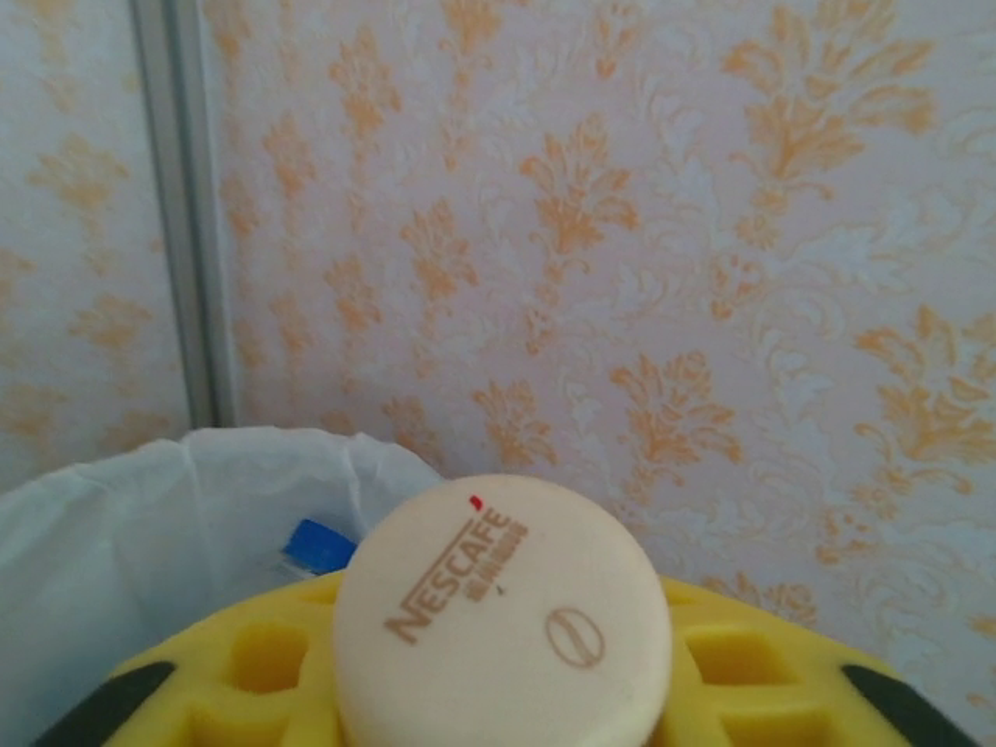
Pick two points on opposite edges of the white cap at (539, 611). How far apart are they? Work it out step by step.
Physical size ≈ 3.4 cm
Edge pixels: (335, 611), (666, 611)
Size in pixels = 666 − 335 = 331 px
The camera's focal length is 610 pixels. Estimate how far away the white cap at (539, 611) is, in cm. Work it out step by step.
Depth = focal length × physical size ÷ size in pixels = 610 × 3.4 ÷ 331 = 6.3 cm
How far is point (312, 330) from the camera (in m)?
0.43
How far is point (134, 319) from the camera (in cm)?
50.9
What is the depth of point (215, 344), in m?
0.54
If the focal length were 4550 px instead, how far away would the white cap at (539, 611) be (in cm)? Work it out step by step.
Depth = focal length × physical size ÷ size in pixels = 4550 × 3.4 ÷ 331 = 46.7 cm
